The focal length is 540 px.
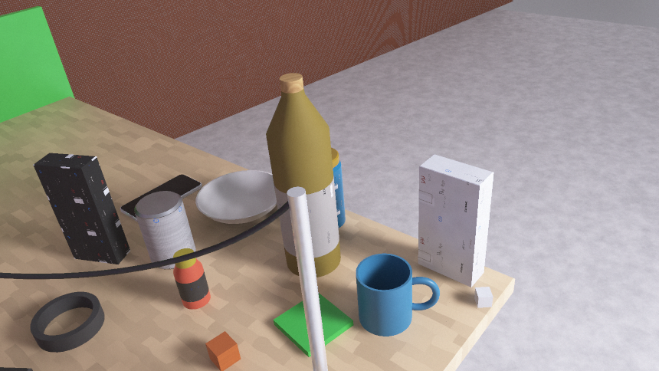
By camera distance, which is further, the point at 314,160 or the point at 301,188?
the point at 314,160

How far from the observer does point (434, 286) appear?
2.341 feet

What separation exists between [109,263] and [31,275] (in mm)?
356

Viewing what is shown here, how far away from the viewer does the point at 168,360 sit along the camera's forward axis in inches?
28.52

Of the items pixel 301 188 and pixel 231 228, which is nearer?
pixel 301 188

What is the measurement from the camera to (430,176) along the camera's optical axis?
0.74m

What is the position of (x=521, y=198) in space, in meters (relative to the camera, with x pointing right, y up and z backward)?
(0.897, -0.059, -2.525)

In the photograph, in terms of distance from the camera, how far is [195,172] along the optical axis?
1.14 metres

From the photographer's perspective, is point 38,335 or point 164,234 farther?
point 164,234

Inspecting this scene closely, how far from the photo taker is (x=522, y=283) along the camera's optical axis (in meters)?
2.06

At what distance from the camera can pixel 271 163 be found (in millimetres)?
757

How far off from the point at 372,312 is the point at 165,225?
1.147 feet

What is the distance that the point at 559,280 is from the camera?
2056 millimetres

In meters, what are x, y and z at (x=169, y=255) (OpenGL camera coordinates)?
(-0.255, -0.112, -0.863)

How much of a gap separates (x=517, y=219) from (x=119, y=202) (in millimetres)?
1825

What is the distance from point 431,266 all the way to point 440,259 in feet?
0.09

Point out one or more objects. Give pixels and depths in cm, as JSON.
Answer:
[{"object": "bottle", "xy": [191, 281], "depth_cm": 77.3}, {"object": "can", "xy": [164, 225], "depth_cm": 83.3}, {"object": "tile", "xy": [297, 324], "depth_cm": 74.7}, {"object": "block", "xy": [223, 351], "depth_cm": 69.2}]

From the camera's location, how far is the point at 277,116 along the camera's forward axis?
72.2cm
